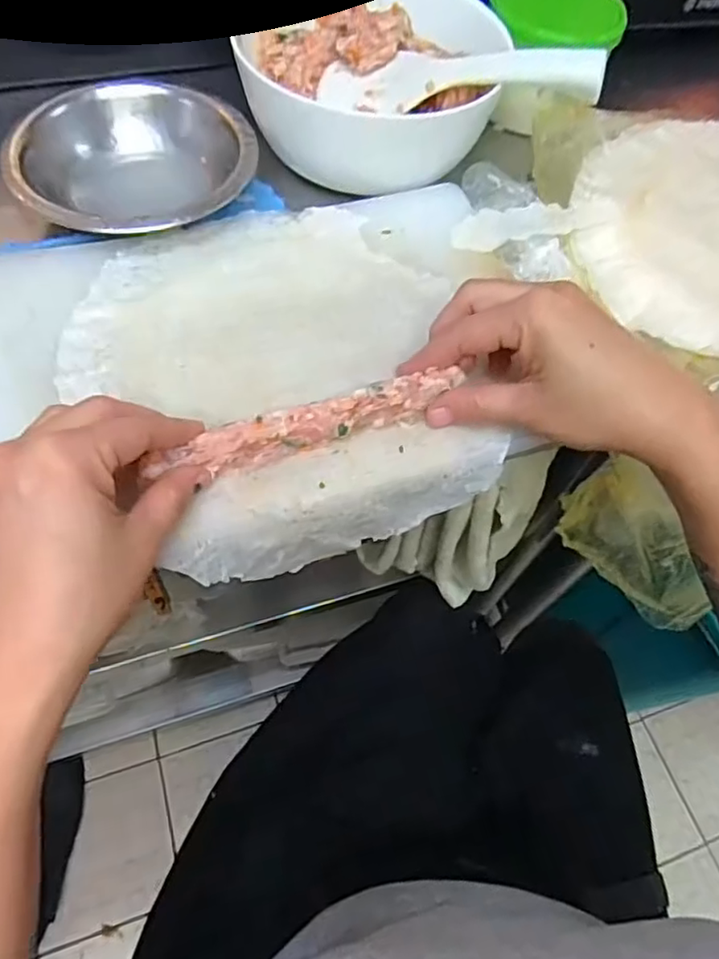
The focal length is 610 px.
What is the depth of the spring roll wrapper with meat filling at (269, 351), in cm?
35.0
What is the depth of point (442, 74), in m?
0.400
